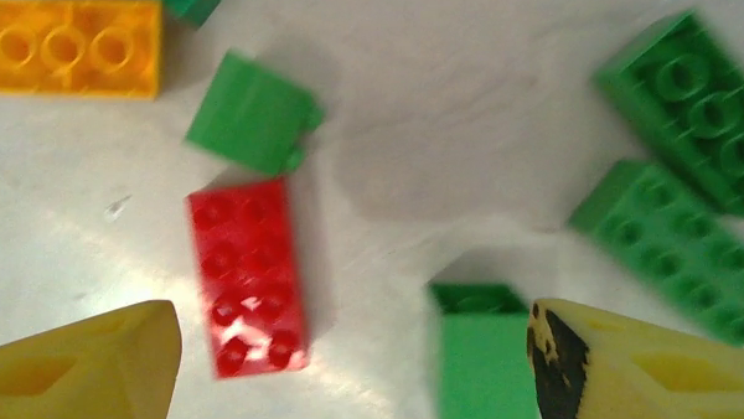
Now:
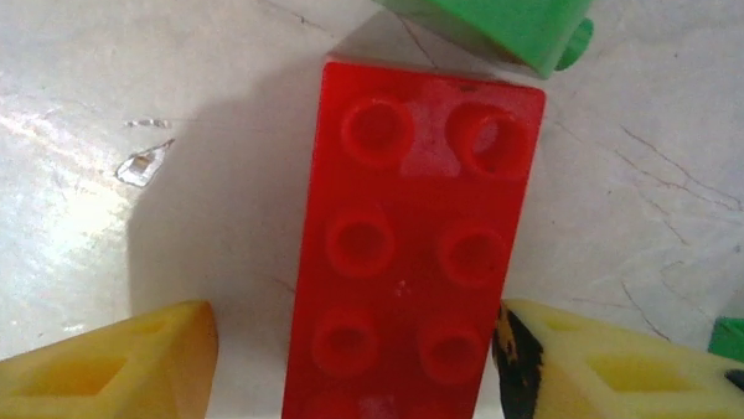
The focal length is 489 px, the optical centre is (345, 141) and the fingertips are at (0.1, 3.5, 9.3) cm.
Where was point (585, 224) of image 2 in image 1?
[335, 233]
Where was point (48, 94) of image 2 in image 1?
[76, 177]
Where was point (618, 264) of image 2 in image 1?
[359, 253]
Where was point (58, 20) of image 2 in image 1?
[81, 145]
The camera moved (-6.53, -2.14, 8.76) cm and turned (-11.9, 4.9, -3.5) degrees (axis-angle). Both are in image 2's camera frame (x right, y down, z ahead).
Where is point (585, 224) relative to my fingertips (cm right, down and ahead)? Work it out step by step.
Same point in image 1: (335, 233)
Lens distortion: small
Without the rotation = (335, 233) rotated by (11.9, -4.9, 3.5) degrees = (291, 129)
Disparity in x = 291 - 585 = -294 px
Pixels from centre = 291 - 345 = -54 px
Depth = (focal length * move right - pixels from centre * move ahead) / disparity = (489 * (-6.53) - (-54) * 8.76) / (-294) = (-3193.17 - (-473.04)) / (-294) = -2720.13 / (-294) = 9.3 cm
Right of the camera = (x - centre x) * depth / focal length = (585 - 345) * 9.3 / 489 = 4.6 cm
Down from the camera = (y - centre y) * depth / focal length = (224 - 141) * 9.3 / 489 = 1.6 cm
Offset = (right, down, depth) - fingertips = (4.6, 1.6, 9.3) - (0.1, 3.5, 9.3) = (4.5, -1.9, 0.0) cm
Between the fingers? maybe
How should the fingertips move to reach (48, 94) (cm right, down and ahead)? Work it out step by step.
Same point in image 1: (76, 177)
Lens distortion: small
Without the rotation = (76, 177) rotated by (11.9, -4.9, 3.5) degrees = (17, 55)
Disparity in y = 55 - 94 = -39 px
Pixels from centre = 55 - 141 = -86 px
Depth = (focal length * move down - pixels from centre * move ahead) / disparity = (489 * (-2.14) - (-86) * 8.76) / (-39) = (-1046.46 - (-753.36)) / (-39) = -293.1 / (-39) = 7.5 cm
Right of the camera = (x - centre x) * depth / focal length = (48 - 345) * 7.5 / 489 = -4.6 cm
Down from the camera = (y - centre y) * depth / focal length = (94 - 141) * 7.5 / 489 = -0.7 cm
Offset = (right, down, depth) - fingertips = (-4.6, -0.7, 7.5) - (0.1, 3.5, 9.3) = (-4.7, -4.2, -1.8) cm
Between the fingers? no
